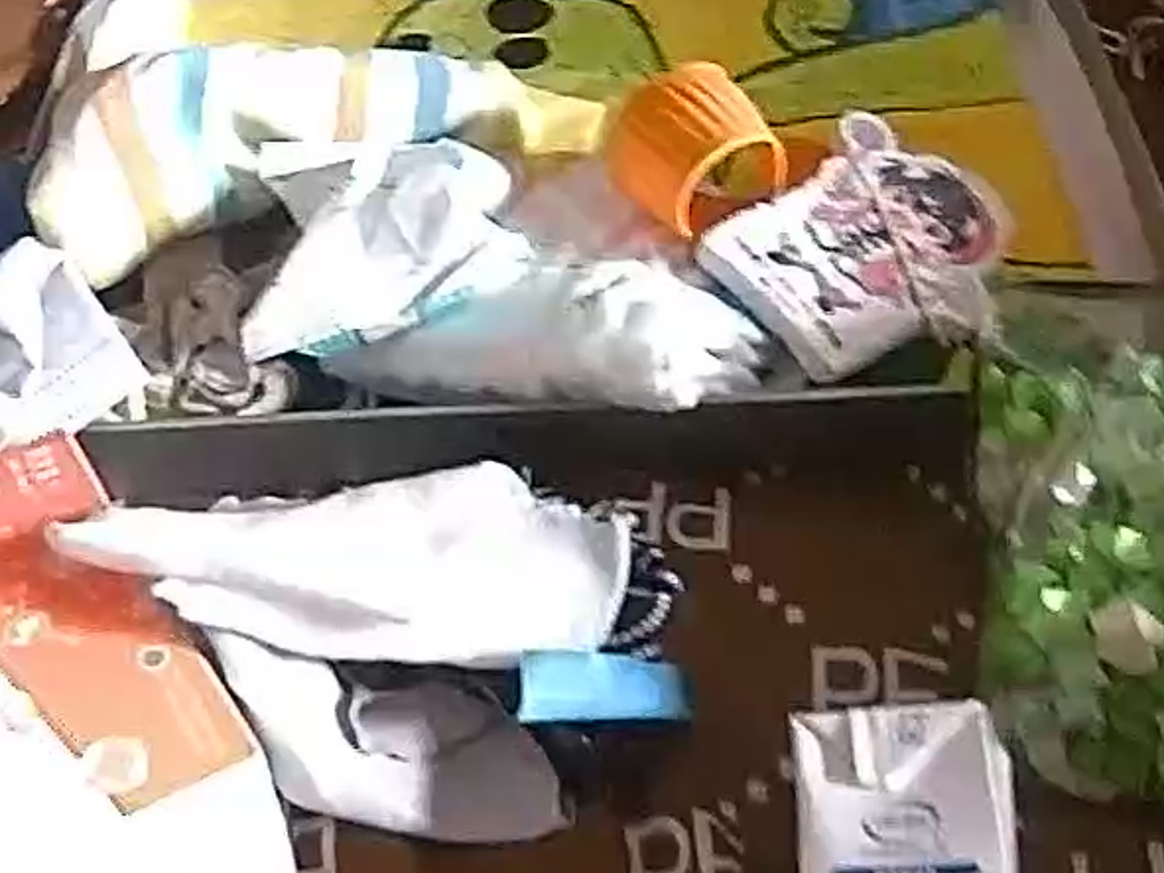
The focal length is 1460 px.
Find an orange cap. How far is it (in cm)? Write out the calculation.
Location: (686, 121)
Edge pixels: (628, 196), (756, 103)
Apparent size = √((756 - 628)² + (196 - 103)²) = 158 px
Physical size ≈ 4.4 cm
Distance = focal length × physical size / apparent size = 1460 × 4.4 / 158 = 40.7 cm
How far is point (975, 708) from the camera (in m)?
0.283
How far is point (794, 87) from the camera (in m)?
0.498
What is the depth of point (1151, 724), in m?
0.296
